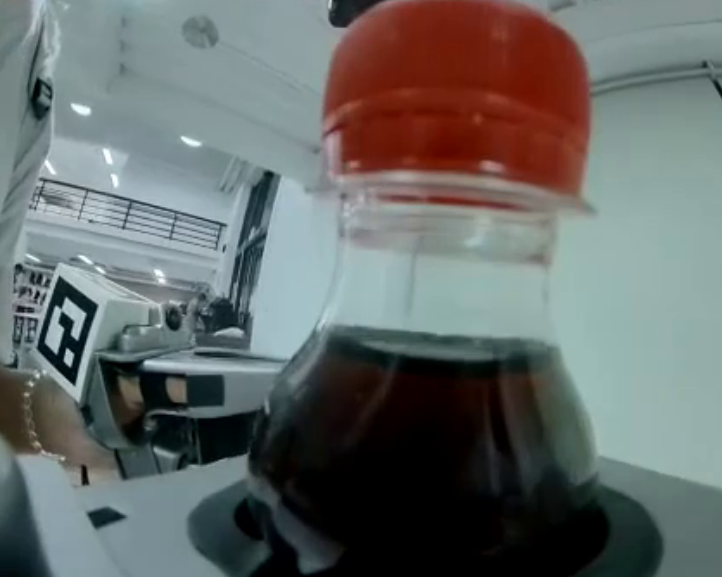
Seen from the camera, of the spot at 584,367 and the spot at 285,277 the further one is the spot at 285,277.
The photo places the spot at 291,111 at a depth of 1.82 m.
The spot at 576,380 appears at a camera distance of 0.73 m.
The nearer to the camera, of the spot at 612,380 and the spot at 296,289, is the spot at 612,380.
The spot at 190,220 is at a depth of 6.54 m.
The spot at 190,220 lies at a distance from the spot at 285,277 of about 5.74 m.
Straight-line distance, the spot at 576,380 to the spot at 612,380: 0.14 m.
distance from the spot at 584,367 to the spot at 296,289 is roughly 2.16 m
